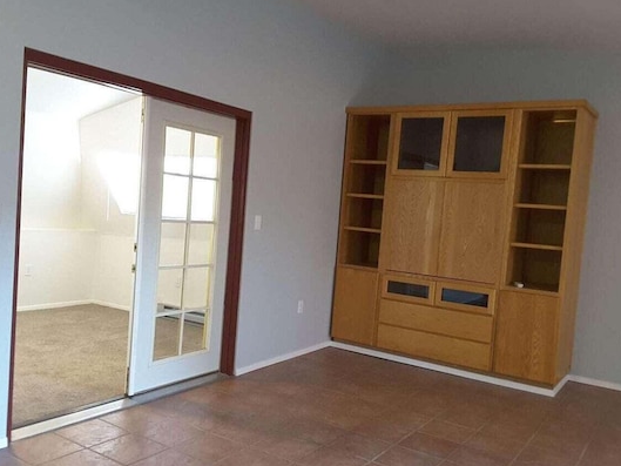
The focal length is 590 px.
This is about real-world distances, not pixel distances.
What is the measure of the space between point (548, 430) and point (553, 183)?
200cm

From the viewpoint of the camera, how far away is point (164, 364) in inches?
151

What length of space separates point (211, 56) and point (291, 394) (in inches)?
88.8

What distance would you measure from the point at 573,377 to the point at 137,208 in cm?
365

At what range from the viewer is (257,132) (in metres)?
4.24

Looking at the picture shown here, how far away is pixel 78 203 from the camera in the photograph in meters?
6.77

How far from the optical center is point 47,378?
3.88 m

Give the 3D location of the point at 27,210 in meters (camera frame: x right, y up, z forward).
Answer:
(-3.00, 0.24, 6.29)

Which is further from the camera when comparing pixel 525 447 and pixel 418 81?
pixel 418 81

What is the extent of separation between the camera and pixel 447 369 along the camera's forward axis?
15.7ft

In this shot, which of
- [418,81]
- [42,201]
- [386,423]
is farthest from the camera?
[42,201]

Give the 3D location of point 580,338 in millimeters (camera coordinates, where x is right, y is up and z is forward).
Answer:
(2181, -854, 4783)

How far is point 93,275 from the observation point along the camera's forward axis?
673cm

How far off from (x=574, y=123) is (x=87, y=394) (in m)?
3.95

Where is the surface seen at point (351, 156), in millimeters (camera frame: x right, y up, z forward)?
(363, 673, 5270)

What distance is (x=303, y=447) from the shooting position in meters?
3.09

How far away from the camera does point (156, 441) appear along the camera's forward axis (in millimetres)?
3031

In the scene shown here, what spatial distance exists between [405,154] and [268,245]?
1.42m

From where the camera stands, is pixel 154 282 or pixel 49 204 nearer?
pixel 154 282

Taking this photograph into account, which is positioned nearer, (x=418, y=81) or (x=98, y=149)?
(x=418, y=81)

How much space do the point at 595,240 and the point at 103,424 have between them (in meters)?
3.84

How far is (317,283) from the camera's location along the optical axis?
5118 millimetres

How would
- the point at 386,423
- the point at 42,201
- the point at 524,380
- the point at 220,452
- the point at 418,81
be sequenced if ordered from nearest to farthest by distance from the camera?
the point at 220,452 → the point at 386,423 → the point at 524,380 → the point at 418,81 → the point at 42,201
